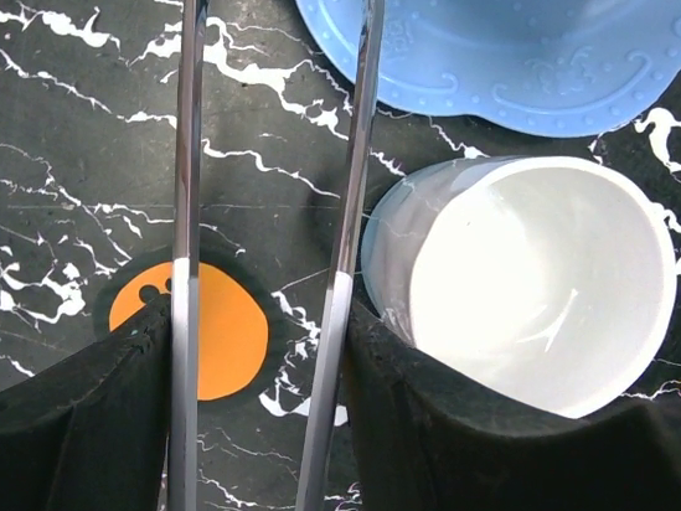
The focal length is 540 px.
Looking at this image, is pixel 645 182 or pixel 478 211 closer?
pixel 478 211

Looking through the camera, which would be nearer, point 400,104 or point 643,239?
point 643,239

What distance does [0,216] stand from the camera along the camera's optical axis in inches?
8.79

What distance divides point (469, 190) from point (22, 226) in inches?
7.53

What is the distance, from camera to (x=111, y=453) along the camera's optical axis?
0.08 meters

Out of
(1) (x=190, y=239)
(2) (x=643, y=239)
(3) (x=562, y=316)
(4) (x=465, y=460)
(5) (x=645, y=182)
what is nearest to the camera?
(4) (x=465, y=460)

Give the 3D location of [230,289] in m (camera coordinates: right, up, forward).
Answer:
(-0.052, -0.016, 0.246)

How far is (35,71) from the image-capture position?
0.22 metres

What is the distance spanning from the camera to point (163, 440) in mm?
120

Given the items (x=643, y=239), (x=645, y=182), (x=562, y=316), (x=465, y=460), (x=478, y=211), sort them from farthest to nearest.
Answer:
(x=645, y=182), (x=478, y=211), (x=562, y=316), (x=643, y=239), (x=465, y=460)

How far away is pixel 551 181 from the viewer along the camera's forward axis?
7.66 inches

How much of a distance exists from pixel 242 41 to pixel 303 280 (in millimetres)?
112

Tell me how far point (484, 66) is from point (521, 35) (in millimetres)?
23

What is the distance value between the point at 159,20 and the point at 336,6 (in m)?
0.08

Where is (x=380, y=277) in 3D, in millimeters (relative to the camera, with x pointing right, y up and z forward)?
(14, -8, 206)

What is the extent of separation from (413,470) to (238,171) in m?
0.19

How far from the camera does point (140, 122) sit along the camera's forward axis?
0.748ft

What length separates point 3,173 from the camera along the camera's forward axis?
8.68 inches

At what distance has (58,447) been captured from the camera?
0.06 metres

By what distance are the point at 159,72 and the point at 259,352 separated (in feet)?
0.45

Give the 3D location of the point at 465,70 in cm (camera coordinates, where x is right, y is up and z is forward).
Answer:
(5.4, 8.1, 24.1)

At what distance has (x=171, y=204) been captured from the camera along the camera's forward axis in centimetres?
23.7

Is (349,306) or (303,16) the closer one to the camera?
(349,306)
